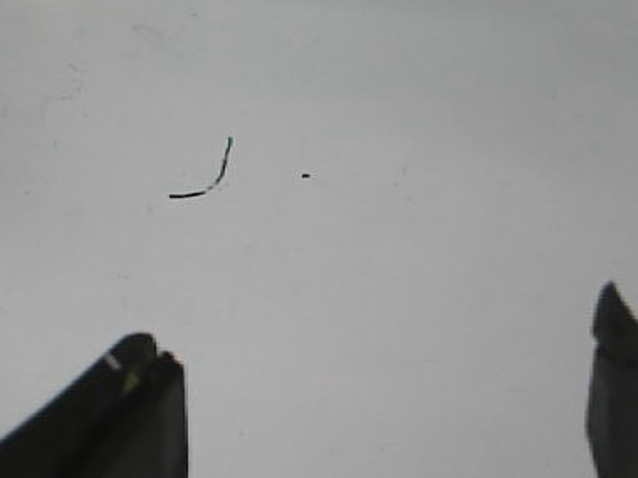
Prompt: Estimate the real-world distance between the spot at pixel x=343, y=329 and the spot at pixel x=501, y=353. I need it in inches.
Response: approximately 2.4 inches

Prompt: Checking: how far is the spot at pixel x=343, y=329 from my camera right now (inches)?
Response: approximately 12.8 inches

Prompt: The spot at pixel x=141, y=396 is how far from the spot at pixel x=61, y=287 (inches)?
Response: approximately 9.5 inches

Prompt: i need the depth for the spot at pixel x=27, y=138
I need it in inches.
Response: approximately 13.9 inches

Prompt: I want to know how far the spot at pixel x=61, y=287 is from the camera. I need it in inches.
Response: approximately 13.0 inches

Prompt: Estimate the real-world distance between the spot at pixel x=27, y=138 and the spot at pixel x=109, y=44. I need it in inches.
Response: approximately 2.2 inches

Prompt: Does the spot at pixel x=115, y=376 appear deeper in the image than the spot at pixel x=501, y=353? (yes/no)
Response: no

